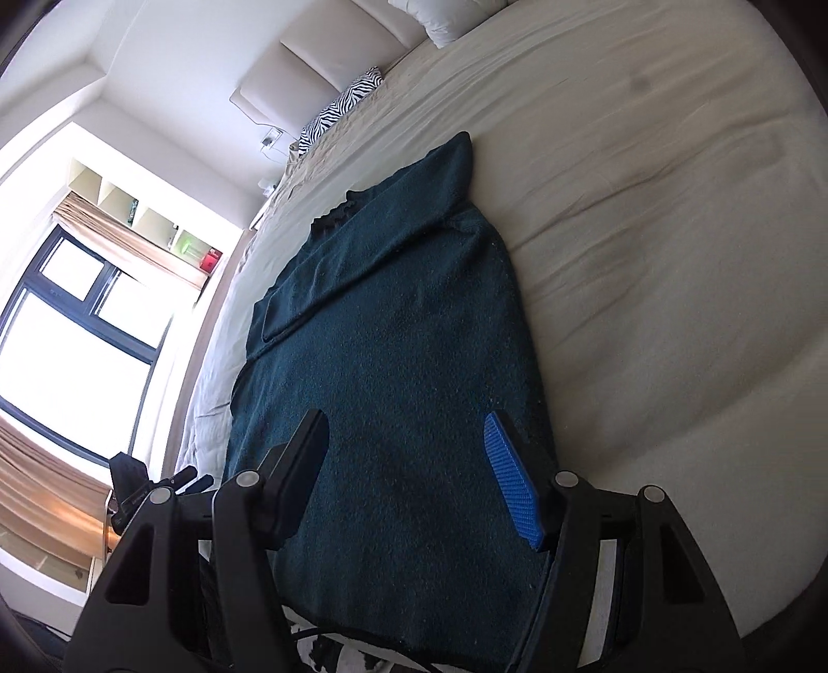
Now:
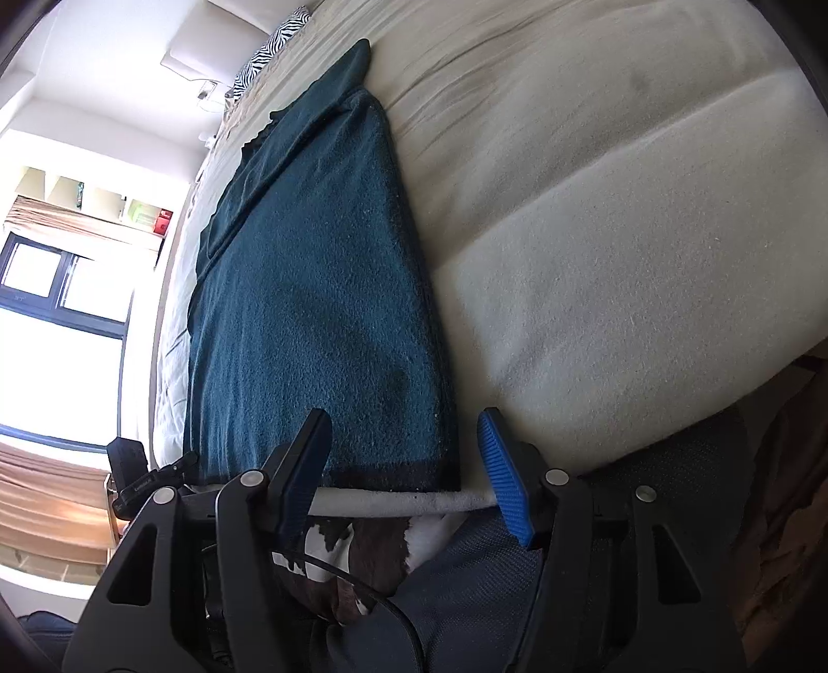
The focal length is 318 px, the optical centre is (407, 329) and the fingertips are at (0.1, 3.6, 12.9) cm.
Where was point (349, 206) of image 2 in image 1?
[468, 382]
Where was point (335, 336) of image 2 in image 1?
[439, 528]
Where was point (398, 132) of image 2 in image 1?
[529, 294]
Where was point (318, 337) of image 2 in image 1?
[416, 520]
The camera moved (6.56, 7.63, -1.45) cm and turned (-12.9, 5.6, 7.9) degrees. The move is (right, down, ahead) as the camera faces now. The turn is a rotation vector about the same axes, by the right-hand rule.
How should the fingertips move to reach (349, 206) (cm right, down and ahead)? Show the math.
Match in image 1: (468, 382)
Lens distortion: too large to triangulate
Depth ≈ 22.9 cm
Right of the camera ≈ -4.4 cm
Down from the camera ≈ -9.4 cm
Offset = (right, down, depth) − fingertips = (-4.4, -9.4, 22.9) − (0.1, 3.6, 12.9) = (-4.5, -13.0, 10.0) cm
Between the fingers? no
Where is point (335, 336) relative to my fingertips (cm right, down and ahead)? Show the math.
Match in image 1: (439, 528)
Lens distortion: too large to triangulate
Depth ≈ 21.0 cm
Right of the camera = (x − centre x) × depth / focal length = (335 − 407) × 21.0 / 318 = -4.8 cm
Down from the camera = (y − centre y) × depth / focal length = (336 − 329) × 21.0 / 318 = 0.5 cm
Offset = (right, down, depth) − fingertips = (-4.8, 0.5, 21.0) − (0.1, 3.6, 12.9) = (-4.9, -3.1, 8.1) cm
Between the fingers? no
